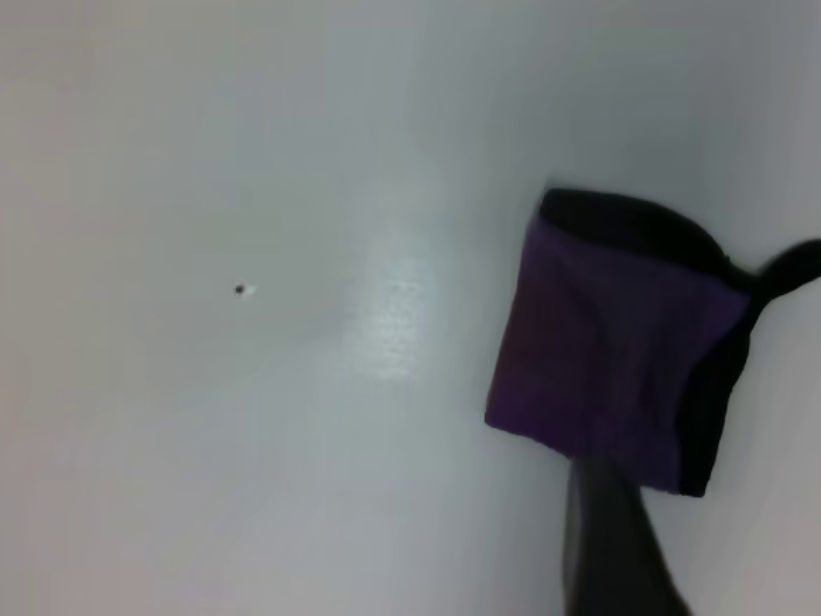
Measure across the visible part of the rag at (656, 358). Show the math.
True size ≈ 11.9 cm
Edge pixels: (630, 473), (689, 219)
Apparent size = sqrt((689 - 630)^2 + (473 - 219)^2) = 261 px
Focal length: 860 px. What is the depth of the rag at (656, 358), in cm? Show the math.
Distance = focal length * true size / apparent size = 860 * 11.9 / 261 = 39.2 cm
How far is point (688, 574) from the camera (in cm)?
41.3
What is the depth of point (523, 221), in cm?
38.4
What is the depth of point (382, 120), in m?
0.379
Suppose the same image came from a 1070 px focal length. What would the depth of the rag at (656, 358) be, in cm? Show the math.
Distance = focal length * true size / apparent size = 1070 * 11.9 / 261 = 48.8 cm
